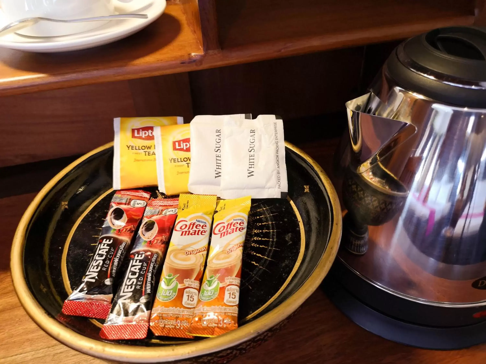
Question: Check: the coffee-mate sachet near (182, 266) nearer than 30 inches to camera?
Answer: yes

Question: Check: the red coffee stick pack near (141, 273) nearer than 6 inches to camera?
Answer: no

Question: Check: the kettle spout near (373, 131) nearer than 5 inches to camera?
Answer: no

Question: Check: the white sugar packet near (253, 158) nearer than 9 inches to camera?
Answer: no

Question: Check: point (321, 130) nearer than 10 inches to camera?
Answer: no

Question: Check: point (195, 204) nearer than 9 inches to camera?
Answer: no

